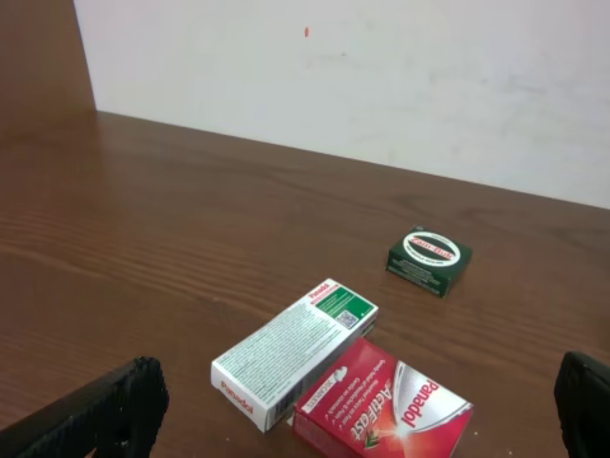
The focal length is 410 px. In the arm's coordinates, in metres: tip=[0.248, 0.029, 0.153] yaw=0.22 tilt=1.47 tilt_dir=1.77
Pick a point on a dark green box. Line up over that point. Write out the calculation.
Dark green box: pixel (428, 258)
Where the gripper would land: below the image
Gap right in the image ≈ 0.093 m
Gap up in the image ≈ 0.250 m
Image right, in the arm's axes = (cos(yaw), sin(yaw)) = (cos(0.22), sin(0.22)) = (0.976, 0.218)
Image up, in the arm's axes = (-sin(yaw), cos(yaw)) = (-0.218, 0.976)
Move = gap right × image right + gap up × image up = 0.093 × (0.976, 0.218) + 0.250 × (-0.218, 0.976) = (0.036, 0.264) m
Target = tip + move = (0.248, 0.029) + (0.036, 0.264) = (0.284, 0.293) m
Length of the move = √(0.036² + 0.264²) = 0.266 m
Lined up before moving (within 0.02 m)? 0.266 ≥ 0.02, so no
